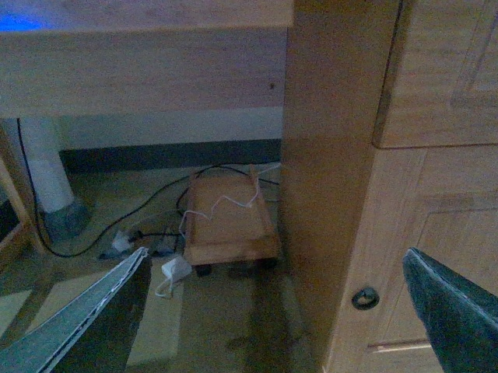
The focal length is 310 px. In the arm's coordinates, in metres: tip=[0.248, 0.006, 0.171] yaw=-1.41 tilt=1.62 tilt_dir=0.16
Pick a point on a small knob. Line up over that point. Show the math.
Small knob: at (365, 297)
Where the gripper would land: below the image
Gap right in the image ~ 0.158 m
Gap up in the image ~ 0.264 m
Image right, in the arm's axes = (cos(yaw), sin(yaw)) = (cos(-1.41), sin(-1.41)) = (0.160, -0.987)
Image up, in the arm's axes = (-sin(yaw), cos(yaw)) = (0.987, 0.160)
Move = gap right * image right + gap up * image up = 0.158 * (0.160, -0.987) + 0.264 * (0.987, 0.160) = (0.286, -0.114) m
New position = tip + move = (0.248, 0.006) + (0.286, -0.114) = (0.534, -0.108) m
Distance to move = sqrt(0.286**2 + (-0.114)**2) = 0.308 m
Lined up to begin with (within 0.02 m)? 0.308 >= 0.02, so no
